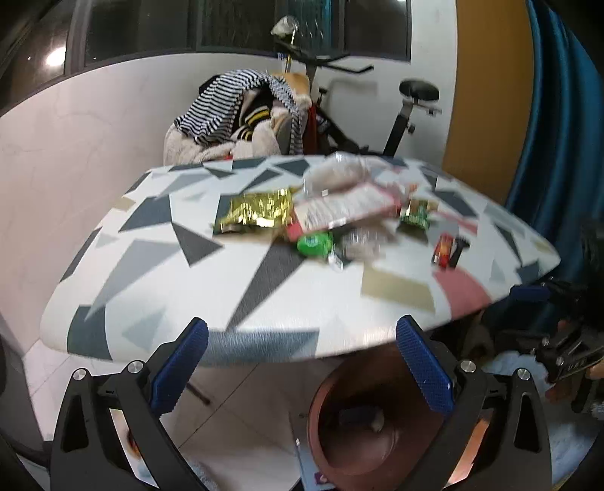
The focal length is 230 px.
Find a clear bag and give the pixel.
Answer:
[340,174]

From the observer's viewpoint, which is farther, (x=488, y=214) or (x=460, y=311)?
(x=488, y=214)

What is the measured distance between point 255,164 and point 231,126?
1.313ft

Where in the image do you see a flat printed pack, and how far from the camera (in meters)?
[347, 208], 0.311 meters

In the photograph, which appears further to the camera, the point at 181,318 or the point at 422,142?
the point at 422,142

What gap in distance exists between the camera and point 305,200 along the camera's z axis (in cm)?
33.5

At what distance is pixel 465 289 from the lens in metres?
0.234

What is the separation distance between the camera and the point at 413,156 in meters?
1.203

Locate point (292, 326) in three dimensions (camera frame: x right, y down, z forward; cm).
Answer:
(-0.7, 6.8, 20.2)

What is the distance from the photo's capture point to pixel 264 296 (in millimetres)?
228

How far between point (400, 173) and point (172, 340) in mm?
624

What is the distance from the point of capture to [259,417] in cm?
50.6

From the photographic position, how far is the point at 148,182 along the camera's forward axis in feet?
1.591

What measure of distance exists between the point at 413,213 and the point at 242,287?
0.262 meters

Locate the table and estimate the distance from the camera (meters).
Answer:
[264, 295], 0.230 meters

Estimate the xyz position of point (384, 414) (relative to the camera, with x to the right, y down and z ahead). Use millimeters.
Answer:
(195, 378, 415)

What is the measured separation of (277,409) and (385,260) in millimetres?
519

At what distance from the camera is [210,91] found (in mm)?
791

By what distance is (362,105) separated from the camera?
1.218 metres

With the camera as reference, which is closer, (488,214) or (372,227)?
(372,227)
